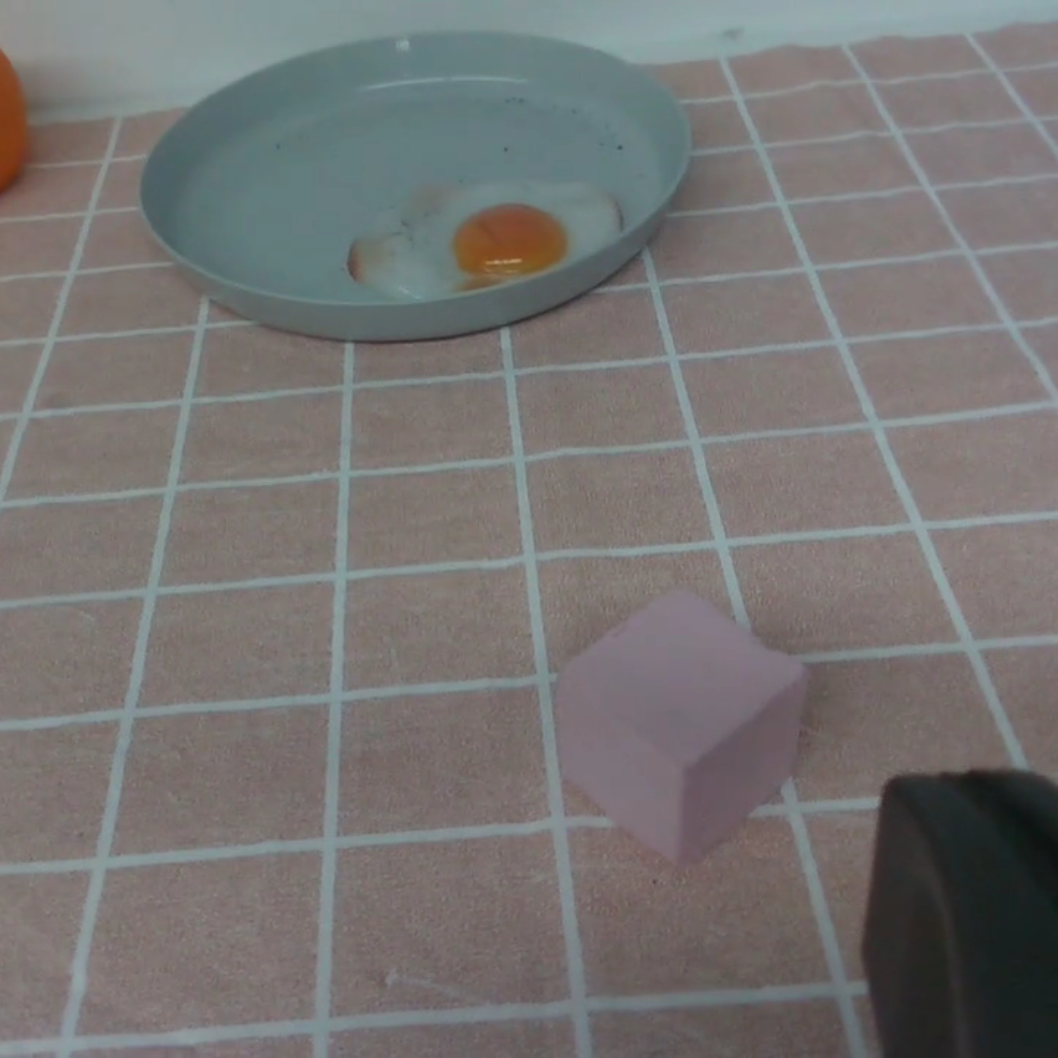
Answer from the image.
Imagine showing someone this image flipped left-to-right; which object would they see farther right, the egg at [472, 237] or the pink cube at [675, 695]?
The egg.
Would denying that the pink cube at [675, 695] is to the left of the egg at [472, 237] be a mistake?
No.
